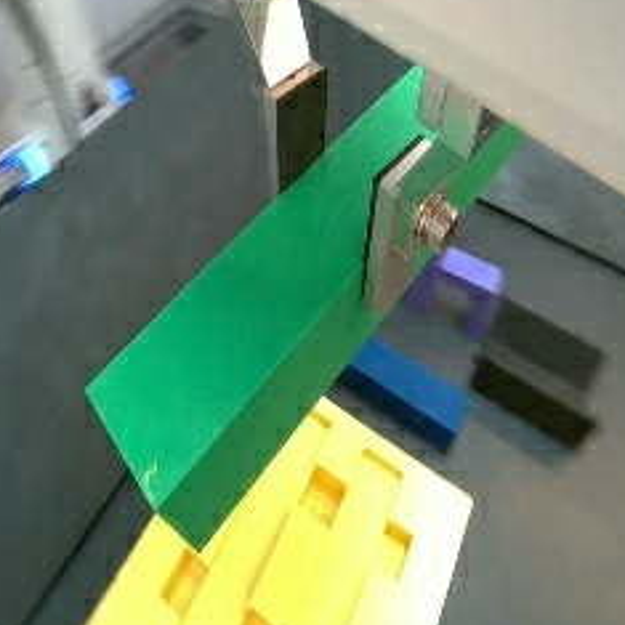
Distance of the board at (x=381, y=591) from the lens, in m? A rough figure will do.
approx. 0.32 m
Work out how far point (x=200, y=315) is from the camera's viewpoint. In m, please. A rough figure will do.
approx. 0.14 m
Which has the larger depth value, point (x=583, y=256) or point (x=246, y=248)?
point (x=583, y=256)
Estimate depth: point (x=355, y=33). In m, please. A rough figure will do.
approx. 0.66 m
Could you estimate how far point (x=22, y=288) is from the camera, in m? A rough figure will do.
approx. 0.37 m
